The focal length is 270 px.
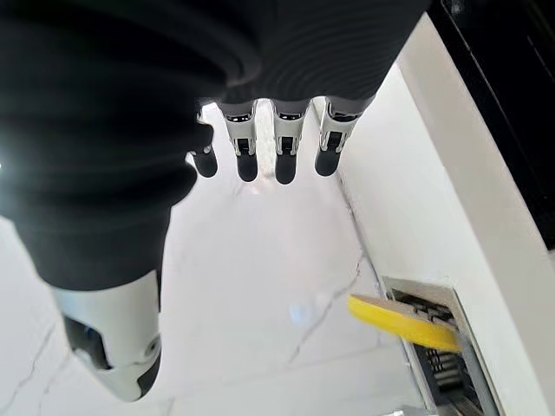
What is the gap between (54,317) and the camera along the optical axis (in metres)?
0.862

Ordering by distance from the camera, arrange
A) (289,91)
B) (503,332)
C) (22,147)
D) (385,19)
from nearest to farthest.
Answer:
(22,147), (385,19), (289,91), (503,332)

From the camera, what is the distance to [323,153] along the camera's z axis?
18.1 centimetres

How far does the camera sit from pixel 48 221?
0.051m

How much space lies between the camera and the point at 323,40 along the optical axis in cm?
6.8

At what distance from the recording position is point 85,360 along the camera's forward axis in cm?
7.1

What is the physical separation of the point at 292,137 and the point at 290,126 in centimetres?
1.5

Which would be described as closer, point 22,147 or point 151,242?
point 22,147

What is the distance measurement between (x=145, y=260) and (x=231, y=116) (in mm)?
99

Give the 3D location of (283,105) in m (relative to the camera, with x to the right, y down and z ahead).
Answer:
(0.009, -0.051, 0.119)

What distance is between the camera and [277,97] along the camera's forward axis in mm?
99

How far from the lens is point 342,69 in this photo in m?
0.082

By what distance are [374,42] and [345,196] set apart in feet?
2.270

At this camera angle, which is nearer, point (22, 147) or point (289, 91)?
point (22, 147)

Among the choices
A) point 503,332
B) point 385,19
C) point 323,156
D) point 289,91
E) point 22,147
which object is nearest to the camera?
point 22,147

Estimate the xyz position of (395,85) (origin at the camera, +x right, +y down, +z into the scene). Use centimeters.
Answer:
(13.3, -13.7, 27.4)

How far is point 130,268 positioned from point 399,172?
350 millimetres

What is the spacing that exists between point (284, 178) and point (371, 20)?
0.494 ft

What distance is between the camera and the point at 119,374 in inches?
3.09

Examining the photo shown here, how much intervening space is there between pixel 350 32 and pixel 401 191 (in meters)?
0.331

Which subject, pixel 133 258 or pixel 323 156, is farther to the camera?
pixel 323 156

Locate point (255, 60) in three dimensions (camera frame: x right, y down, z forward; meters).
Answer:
(-0.002, -0.041, 0.069)

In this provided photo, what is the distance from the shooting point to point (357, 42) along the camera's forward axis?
0.069 m
